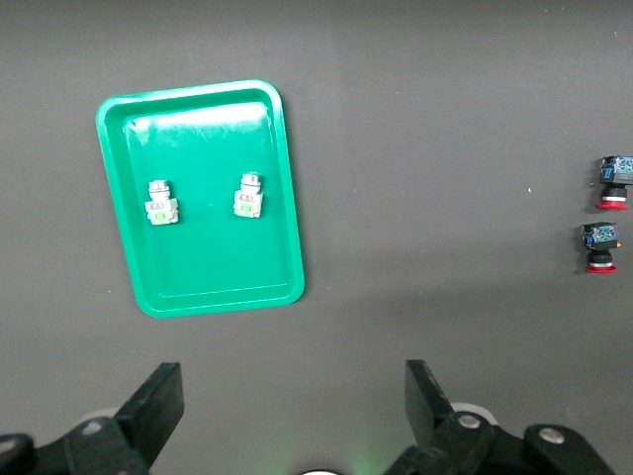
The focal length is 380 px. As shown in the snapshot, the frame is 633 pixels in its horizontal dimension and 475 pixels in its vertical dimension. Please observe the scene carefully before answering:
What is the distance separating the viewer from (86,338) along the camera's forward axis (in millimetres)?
635

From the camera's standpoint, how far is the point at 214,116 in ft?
1.832

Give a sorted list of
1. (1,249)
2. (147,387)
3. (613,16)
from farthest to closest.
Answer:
(1,249), (613,16), (147,387)

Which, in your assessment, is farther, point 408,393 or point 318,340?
point 318,340

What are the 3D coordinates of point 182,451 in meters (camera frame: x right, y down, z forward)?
(-0.247, 0.379, 0.686)

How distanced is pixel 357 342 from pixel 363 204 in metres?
0.231

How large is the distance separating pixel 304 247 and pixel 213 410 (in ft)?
1.096

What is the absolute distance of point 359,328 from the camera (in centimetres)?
63.3

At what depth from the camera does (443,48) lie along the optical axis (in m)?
0.540

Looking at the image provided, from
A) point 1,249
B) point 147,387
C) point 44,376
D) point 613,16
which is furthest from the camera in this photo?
point 44,376

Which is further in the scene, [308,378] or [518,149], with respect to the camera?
[308,378]

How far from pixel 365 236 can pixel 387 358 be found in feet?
0.706

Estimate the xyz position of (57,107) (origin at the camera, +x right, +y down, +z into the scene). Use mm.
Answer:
(-382, -196, 555)

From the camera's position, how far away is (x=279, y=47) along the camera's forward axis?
538 millimetres

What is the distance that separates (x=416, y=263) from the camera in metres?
0.609

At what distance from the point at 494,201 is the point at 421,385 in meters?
0.526

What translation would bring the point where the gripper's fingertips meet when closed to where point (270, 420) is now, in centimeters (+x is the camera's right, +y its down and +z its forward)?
(-7.6, 25.1, 50.7)

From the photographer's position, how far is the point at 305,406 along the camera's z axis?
0.665 meters

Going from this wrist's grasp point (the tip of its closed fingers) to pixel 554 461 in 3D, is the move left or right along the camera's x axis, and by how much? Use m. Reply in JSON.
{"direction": "right", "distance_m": 0.065}

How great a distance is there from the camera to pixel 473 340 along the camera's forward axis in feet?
2.093

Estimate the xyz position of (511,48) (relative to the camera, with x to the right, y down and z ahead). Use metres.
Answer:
(0.273, -0.274, 0.539)

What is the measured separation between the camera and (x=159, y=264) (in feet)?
1.988

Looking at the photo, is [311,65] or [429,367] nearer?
[311,65]

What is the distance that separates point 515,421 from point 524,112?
52.2cm

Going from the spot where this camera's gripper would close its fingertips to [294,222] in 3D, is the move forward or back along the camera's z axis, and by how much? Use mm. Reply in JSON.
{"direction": "forward", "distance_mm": 398}

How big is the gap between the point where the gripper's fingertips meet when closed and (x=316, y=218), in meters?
0.439

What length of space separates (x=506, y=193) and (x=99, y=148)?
2.031ft
